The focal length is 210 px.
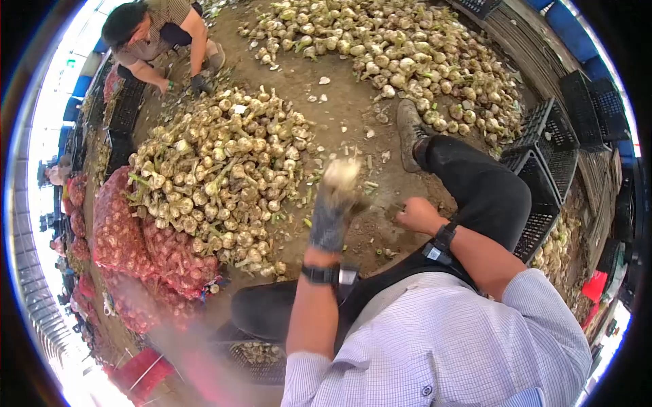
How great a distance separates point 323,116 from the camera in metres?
0.733

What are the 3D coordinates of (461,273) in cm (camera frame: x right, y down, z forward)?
(27.5, 12.9, 35.6)

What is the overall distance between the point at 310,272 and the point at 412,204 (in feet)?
0.934

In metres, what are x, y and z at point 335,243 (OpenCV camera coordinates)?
(0.012, 0.052, 0.341)

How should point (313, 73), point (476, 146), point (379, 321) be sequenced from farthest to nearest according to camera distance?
point (313, 73) > point (476, 146) > point (379, 321)

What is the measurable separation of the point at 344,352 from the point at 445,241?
291 millimetres

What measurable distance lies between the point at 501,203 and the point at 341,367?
17.37 inches

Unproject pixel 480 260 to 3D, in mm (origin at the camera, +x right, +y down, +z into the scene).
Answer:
(288, 93, 310)

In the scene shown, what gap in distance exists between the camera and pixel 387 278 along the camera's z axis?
425mm

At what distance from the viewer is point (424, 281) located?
1.200ft

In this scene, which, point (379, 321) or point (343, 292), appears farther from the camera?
point (343, 292)

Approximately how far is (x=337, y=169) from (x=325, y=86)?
1.804ft

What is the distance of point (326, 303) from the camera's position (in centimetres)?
34.1

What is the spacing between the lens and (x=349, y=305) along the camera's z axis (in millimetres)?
424

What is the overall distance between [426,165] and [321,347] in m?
0.570

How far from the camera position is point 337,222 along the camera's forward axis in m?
0.319

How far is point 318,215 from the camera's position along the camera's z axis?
346 mm

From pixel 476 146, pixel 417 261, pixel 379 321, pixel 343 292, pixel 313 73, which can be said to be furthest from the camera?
pixel 313 73

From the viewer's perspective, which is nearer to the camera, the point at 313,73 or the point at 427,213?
the point at 427,213

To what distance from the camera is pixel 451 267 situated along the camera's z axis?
0.372m

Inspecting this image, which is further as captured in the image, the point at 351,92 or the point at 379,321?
the point at 351,92

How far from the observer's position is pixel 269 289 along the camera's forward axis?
17.67 inches

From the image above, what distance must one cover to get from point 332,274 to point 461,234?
0.265m
